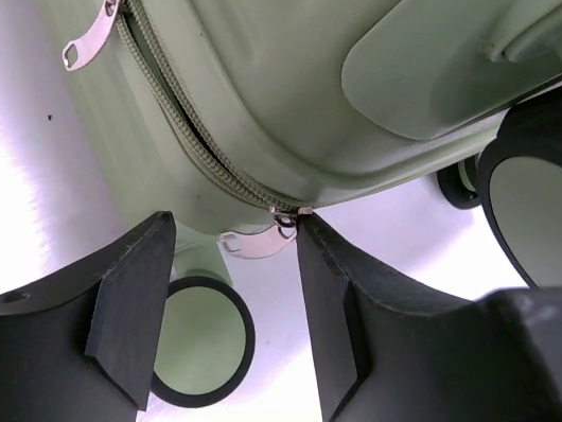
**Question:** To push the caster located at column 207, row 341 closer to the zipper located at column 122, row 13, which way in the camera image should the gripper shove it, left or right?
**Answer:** Left

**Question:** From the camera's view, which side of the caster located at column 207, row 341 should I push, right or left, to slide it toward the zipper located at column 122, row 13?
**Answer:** Right

